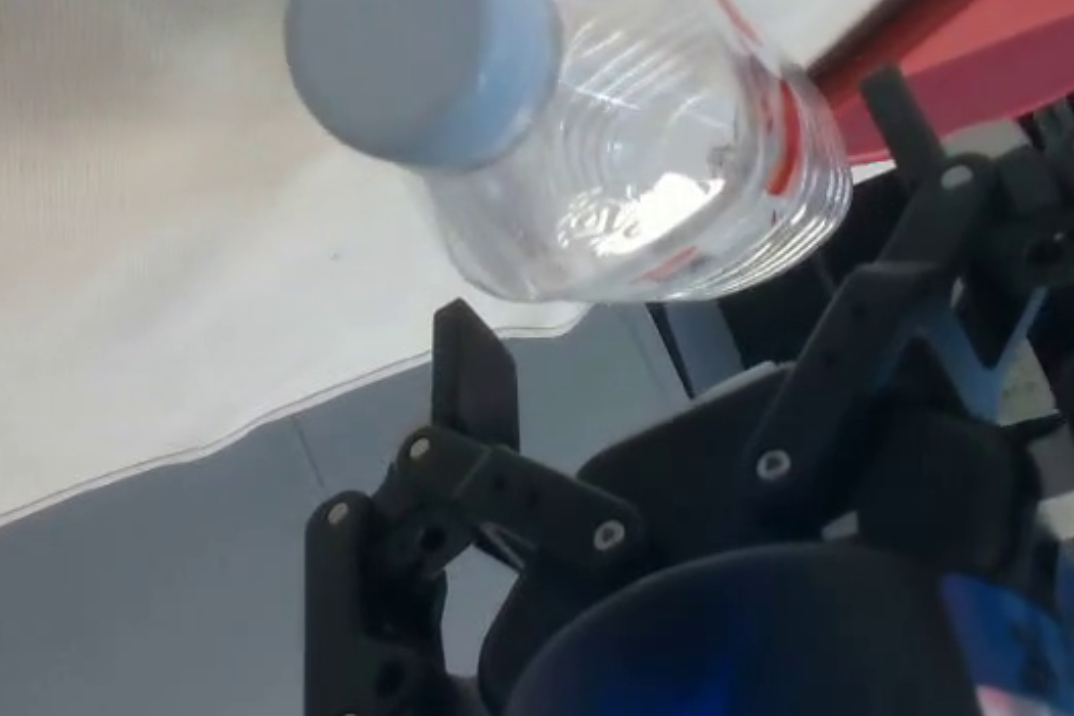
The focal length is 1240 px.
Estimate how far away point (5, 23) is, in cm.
18.2
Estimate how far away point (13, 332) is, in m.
0.324
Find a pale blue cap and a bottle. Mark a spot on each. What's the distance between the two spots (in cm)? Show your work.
Pale blue cap: at (420, 21), depth ~ 15.4 cm
Bottle: at (606, 140), depth ~ 18.8 cm
Offset in the image plane ~ 2.6 cm
Depth offset = 18.8 - 15.4 = 3.4 cm
Distance = sqrt(offset in the image plane**2 + depth offset**2) = sqrt(2.6**2 + 3.4**2) = 4.3 cm
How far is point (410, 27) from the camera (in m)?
0.154
